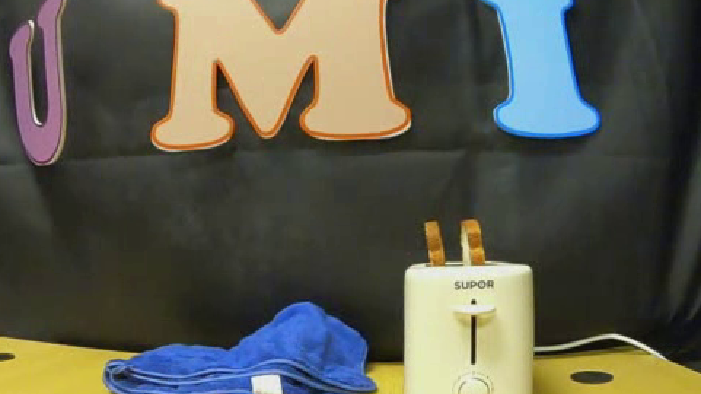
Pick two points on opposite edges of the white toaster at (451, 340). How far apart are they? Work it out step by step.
True size ≈ 13.0 cm
Edge pixels: (404, 340), (532, 340)
Size in the image = 532 - 404 = 128 px
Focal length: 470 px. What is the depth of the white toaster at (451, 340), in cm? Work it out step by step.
Depth = focal length × true size / size in the image = 470 × 13.0 / 128 = 47.7 cm
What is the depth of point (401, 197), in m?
0.676
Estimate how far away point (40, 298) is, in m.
0.689
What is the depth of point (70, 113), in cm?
64.7
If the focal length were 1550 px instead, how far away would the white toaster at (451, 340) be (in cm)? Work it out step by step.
Depth = focal length × true size / size in the image = 1550 × 13.0 / 128 = 157.4 cm
